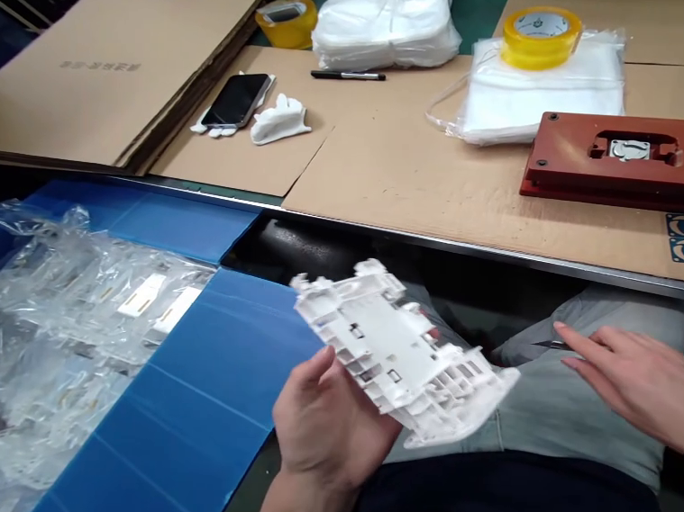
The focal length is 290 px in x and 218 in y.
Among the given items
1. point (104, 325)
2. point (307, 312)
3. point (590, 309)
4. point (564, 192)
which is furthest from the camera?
point (104, 325)

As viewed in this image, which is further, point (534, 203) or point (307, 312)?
point (534, 203)

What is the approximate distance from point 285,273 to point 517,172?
38.89 inches

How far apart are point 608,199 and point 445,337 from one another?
1.339 ft

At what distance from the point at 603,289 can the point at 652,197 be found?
0.697 feet

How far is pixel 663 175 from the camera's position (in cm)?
21.8

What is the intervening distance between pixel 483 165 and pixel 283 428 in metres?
0.42

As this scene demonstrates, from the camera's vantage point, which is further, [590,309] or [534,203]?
[590,309]

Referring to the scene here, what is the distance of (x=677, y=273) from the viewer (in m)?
0.22

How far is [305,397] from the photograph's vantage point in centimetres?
19.7

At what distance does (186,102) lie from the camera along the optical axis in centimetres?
59.8

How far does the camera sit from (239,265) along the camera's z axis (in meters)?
1.30

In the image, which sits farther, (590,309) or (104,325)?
(104,325)

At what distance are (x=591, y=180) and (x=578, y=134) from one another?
72mm

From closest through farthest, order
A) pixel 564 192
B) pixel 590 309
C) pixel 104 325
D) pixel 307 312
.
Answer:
pixel 307 312
pixel 564 192
pixel 590 309
pixel 104 325

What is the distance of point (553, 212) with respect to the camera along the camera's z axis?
0.30 metres

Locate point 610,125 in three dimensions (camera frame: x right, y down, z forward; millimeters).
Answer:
(296, -200, 260)

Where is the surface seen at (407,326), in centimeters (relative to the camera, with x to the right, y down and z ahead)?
(5.7, 8.3, 24.7)

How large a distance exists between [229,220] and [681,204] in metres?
0.61

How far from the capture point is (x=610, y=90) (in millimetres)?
327

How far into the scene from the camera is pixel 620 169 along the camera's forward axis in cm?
23.7

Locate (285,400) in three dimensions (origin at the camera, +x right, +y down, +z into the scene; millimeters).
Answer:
(-33, 122, 198)

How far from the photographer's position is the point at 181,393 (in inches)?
16.20
